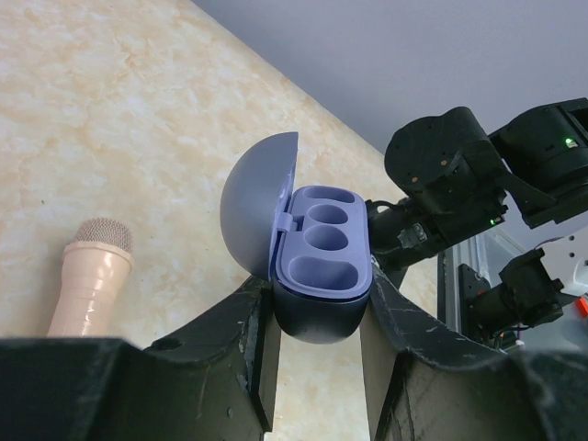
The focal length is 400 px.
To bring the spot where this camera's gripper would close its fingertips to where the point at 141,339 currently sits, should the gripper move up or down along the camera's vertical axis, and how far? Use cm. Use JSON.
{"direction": "down", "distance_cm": 7.6}

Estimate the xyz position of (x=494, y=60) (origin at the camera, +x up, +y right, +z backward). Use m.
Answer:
(0.274, 0.343, -0.653)

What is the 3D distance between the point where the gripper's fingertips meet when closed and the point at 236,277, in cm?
27.0

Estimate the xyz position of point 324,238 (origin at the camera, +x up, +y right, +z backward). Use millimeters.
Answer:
(-6, 10, -122)

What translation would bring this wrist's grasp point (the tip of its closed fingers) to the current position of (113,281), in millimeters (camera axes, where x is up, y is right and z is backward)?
(-26, -143, -154)

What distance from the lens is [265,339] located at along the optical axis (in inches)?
4.41

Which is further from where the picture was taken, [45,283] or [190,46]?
[190,46]

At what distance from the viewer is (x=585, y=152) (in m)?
0.256

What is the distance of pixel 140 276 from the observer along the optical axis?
353 mm

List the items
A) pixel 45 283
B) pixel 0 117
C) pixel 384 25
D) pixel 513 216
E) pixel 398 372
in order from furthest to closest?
pixel 513 216, pixel 384 25, pixel 0 117, pixel 45 283, pixel 398 372

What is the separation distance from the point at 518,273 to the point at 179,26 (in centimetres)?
61.0

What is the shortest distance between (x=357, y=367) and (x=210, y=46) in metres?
0.514

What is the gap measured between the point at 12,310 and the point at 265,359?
25.8cm

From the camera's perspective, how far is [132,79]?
487 mm

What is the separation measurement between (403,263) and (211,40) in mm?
488

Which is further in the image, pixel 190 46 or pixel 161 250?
pixel 190 46

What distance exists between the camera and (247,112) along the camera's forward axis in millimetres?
581

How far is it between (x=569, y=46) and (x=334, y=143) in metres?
0.411

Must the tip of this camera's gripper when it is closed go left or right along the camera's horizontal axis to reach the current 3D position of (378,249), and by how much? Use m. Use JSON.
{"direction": "right", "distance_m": 0.066}

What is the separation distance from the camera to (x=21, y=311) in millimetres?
291

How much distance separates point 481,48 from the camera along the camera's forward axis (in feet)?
2.128

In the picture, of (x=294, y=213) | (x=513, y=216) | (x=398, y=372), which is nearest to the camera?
(x=398, y=372)

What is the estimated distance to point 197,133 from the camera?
19.48 inches

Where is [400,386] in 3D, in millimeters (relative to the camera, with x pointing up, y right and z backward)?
(-32, 20, -74)

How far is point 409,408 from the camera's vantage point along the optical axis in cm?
6.7

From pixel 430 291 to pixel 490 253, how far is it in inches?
10.41

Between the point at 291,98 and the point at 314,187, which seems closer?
the point at 314,187
